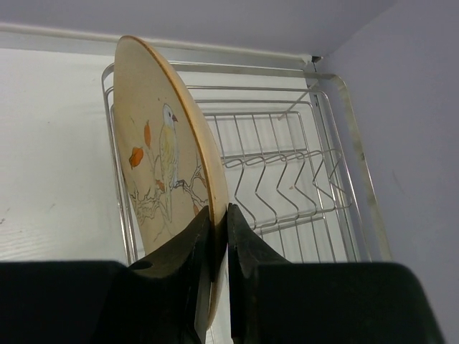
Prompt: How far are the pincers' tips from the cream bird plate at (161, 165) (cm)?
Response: 7.6 cm

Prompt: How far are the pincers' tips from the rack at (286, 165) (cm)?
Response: 31.5 cm

